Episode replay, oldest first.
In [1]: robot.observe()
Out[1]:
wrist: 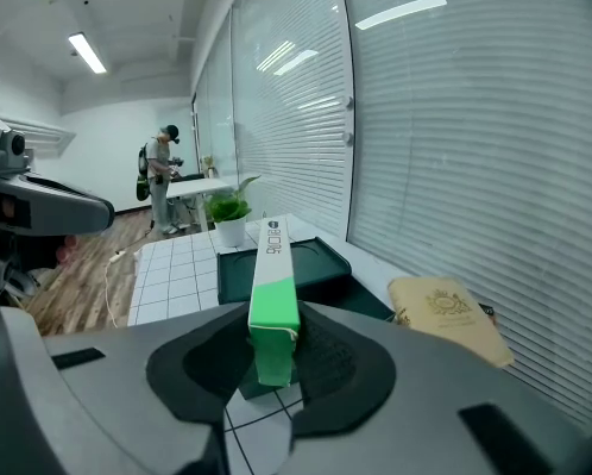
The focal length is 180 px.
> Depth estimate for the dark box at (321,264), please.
36.2 centimetres
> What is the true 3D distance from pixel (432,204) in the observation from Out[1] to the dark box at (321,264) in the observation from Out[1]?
30.8 centimetres
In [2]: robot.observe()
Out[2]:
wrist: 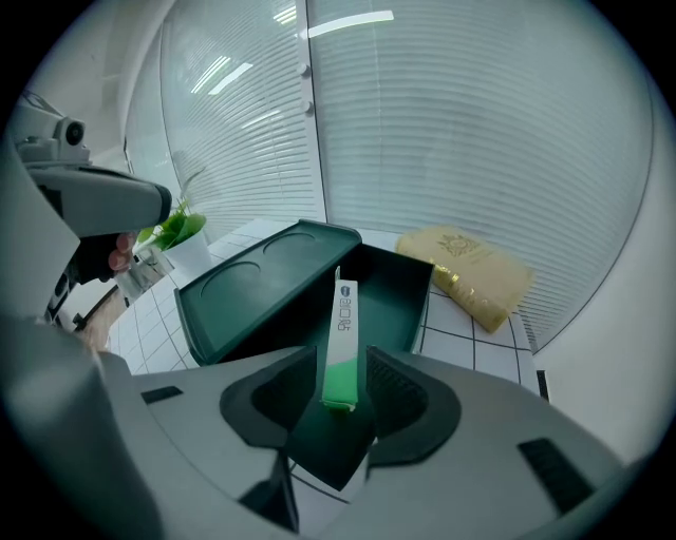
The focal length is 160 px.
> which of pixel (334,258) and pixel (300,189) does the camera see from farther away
Pixel (300,189)
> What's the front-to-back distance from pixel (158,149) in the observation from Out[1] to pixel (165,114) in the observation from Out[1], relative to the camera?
92.5 centimetres
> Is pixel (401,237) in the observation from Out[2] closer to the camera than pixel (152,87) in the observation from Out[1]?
Yes
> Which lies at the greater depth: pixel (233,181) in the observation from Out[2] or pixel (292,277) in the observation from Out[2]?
Pixel (233,181) in the observation from Out[2]
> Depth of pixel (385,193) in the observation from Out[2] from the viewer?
39.4 centimetres
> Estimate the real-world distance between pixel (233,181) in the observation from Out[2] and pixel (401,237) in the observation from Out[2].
71.3 centimetres
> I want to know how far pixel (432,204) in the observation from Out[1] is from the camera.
38.4 centimetres
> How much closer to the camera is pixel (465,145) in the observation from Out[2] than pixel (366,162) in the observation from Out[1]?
24.5 centimetres
